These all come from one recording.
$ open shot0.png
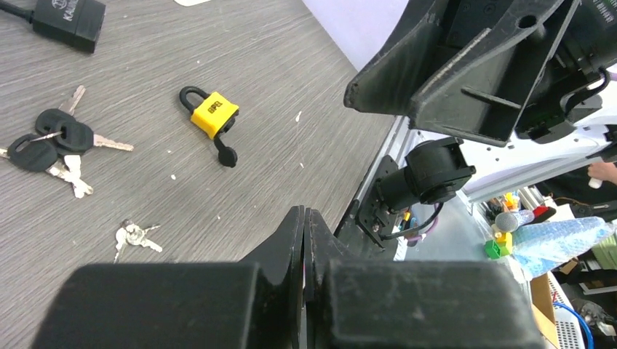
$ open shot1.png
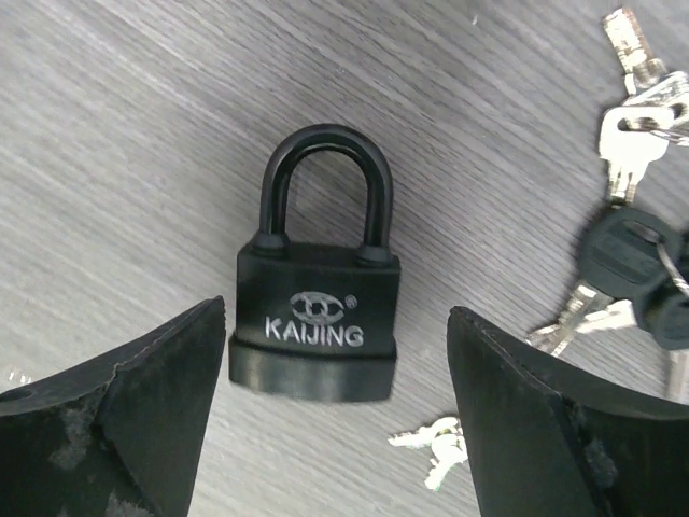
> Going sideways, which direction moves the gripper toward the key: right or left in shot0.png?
left
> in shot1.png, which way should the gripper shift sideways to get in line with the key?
right
